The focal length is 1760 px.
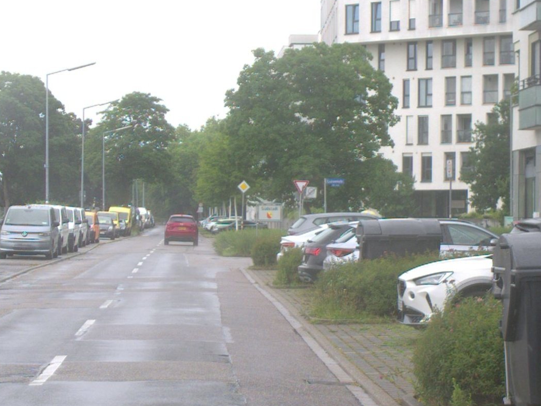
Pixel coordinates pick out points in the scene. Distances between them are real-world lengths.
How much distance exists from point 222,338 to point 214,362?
370cm

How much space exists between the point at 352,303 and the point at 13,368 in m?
8.47

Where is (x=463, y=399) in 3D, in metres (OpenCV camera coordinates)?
(1.52, 1.54, 13.90)

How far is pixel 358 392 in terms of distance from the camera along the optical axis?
57.9 ft

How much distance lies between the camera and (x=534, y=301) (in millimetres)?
12045

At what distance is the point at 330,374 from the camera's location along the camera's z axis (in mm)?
19494

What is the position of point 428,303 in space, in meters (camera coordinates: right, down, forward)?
(1.88, 1.19, 21.04)

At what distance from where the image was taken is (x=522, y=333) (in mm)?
12242

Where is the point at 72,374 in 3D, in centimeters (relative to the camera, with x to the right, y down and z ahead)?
(-201, 173, 1782)

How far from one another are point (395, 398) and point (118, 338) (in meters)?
7.04

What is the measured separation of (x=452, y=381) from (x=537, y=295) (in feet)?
7.05

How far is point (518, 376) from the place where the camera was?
12.8m

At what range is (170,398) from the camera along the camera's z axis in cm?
1550

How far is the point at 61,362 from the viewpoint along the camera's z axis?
1931cm

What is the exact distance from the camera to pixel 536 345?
1207 centimetres

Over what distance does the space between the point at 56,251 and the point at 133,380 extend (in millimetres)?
45197

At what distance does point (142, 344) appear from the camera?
21847mm

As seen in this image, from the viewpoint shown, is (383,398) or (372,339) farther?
(372,339)

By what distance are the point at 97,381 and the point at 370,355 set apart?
5.42 m
